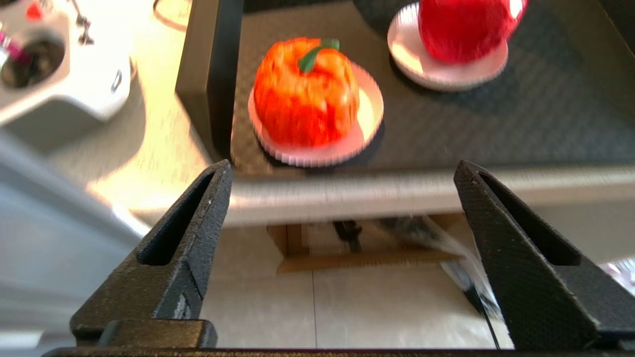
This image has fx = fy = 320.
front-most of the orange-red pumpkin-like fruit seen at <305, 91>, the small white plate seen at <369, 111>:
The orange-red pumpkin-like fruit.
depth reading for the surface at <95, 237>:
21 cm.
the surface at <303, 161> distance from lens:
24 cm.
